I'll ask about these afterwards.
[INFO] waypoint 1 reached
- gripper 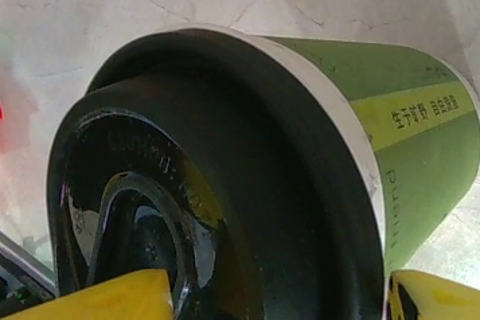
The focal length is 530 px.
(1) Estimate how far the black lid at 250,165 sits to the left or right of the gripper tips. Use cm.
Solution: left 0.5
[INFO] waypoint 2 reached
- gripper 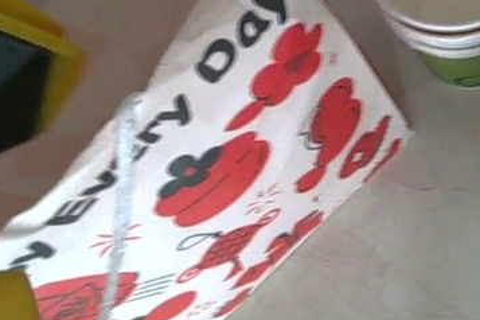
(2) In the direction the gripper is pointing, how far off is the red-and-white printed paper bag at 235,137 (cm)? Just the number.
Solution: 11.6
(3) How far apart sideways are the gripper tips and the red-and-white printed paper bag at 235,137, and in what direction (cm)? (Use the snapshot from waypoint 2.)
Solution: left 1.5
